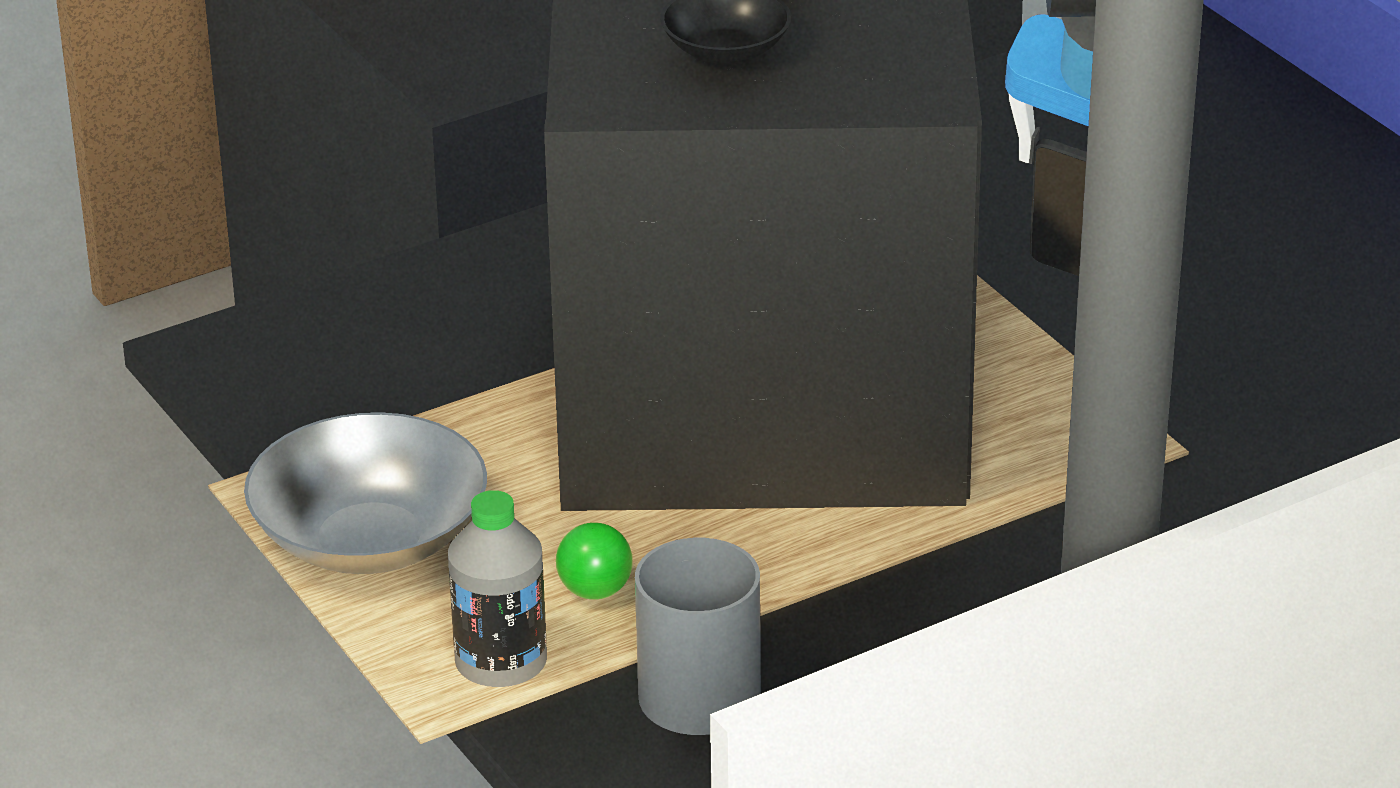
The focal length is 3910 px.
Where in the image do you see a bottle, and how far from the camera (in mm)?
(497, 596), 2753 mm

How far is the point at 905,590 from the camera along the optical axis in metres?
2.89

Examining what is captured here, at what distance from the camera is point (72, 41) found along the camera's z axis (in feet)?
14.89

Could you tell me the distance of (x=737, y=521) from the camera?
116.48 inches

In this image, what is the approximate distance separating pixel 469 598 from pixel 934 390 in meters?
0.40

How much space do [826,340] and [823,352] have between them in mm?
11

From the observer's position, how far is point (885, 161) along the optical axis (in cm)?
279.6

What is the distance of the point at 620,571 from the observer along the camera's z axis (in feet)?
9.36

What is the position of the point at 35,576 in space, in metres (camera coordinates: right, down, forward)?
(-0.733, 0.201, 4.313)

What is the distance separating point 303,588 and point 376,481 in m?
0.13

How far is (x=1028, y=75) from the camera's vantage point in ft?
8.68

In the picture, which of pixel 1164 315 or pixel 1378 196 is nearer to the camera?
pixel 1164 315

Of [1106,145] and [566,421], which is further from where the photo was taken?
[566,421]

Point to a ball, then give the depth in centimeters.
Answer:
(594,561), 284.5 centimeters

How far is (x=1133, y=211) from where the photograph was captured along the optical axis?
2.34 metres

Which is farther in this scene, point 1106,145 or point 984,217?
point 984,217

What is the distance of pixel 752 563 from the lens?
8.993 ft

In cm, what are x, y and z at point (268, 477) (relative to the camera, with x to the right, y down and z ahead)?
(-32.6, 6.3, 295.0)

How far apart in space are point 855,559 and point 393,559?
34.5cm
